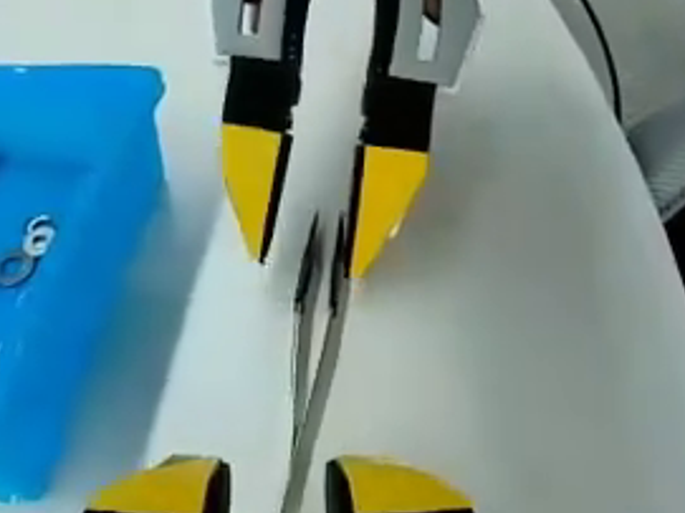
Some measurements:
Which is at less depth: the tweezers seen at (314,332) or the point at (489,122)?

tweezers seen at (314,332)

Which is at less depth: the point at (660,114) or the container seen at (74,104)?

container seen at (74,104)

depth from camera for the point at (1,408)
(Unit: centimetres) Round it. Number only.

11

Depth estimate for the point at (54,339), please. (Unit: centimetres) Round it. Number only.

14

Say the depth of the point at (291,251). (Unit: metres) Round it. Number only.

0.21

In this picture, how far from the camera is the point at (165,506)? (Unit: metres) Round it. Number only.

0.09

